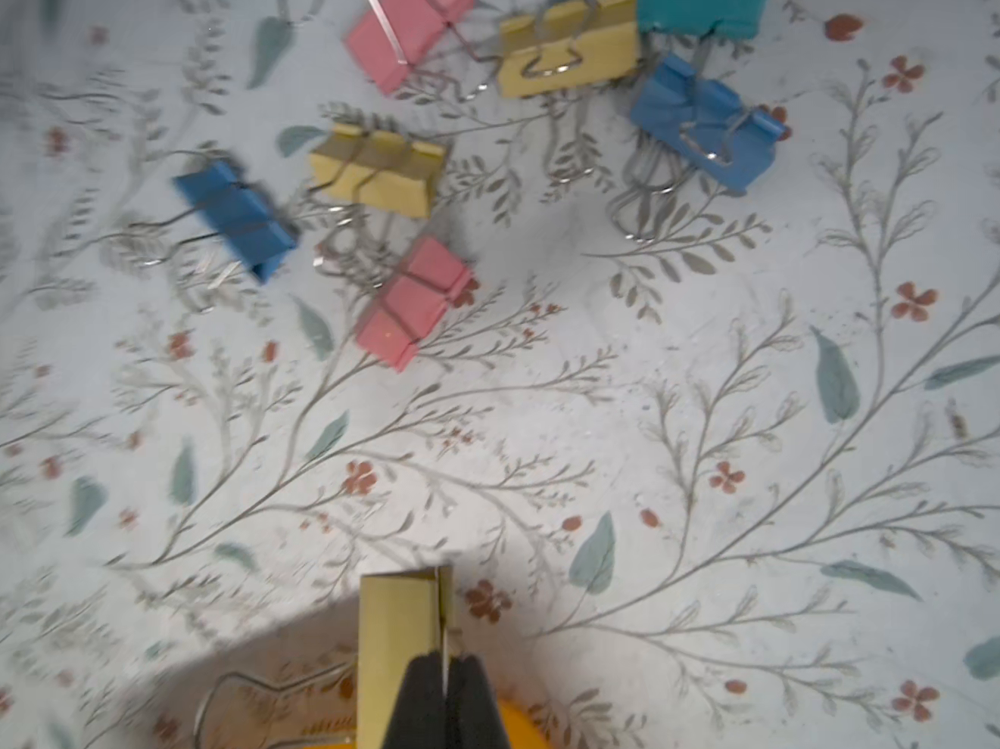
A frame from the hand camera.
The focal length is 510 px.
**Question:** How wide is the yellow clip located at 596,57 where the fingers would close on it? Reply in plain English.
**Answer:** To grasp the yellow clip located at 596,57, the gripper must open about 3.2 centimetres.

